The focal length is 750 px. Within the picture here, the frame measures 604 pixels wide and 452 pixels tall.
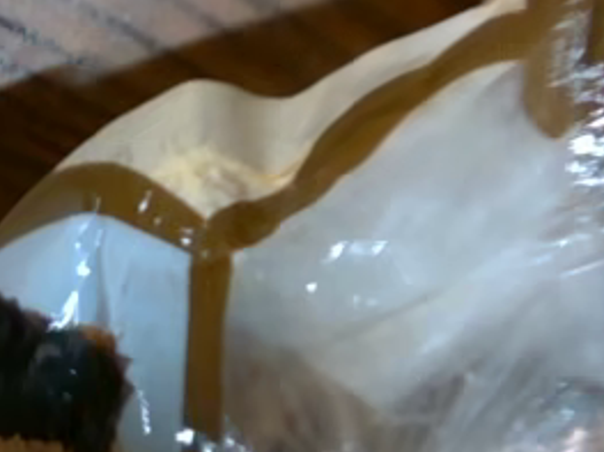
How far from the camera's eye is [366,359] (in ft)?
0.371

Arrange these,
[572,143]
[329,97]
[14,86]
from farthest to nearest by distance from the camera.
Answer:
[572,143] → [329,97] → [14,86]

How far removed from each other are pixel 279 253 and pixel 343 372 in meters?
0.023

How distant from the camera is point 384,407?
11.7cm

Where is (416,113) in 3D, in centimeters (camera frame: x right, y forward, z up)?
(1.4, 10.7, 1.5)

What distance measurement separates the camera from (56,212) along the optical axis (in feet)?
0.266

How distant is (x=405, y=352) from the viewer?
0.384 feet

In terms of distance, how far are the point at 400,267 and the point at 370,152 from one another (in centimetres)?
1.8

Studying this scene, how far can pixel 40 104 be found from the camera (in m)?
0.083

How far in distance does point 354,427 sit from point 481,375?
2.6 centimetres

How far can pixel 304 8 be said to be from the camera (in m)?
0.100

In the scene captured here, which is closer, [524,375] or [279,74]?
[279,74]

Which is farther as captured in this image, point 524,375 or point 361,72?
point 524,375

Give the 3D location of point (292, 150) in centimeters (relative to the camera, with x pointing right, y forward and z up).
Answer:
(-0.2, 9.9, 1.0)

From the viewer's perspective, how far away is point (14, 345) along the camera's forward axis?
72mm

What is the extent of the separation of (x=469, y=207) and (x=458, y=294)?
0.55 inches

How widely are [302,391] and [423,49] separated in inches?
1.93

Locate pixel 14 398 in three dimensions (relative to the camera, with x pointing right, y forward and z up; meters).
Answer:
(-0.029, 0.071, -0.017)

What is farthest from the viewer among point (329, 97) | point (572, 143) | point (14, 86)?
point (572, 143)

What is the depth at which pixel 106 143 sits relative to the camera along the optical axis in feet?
0.285

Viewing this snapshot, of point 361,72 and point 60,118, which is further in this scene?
point 361,72

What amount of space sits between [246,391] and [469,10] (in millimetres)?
62

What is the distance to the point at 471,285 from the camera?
122 mm
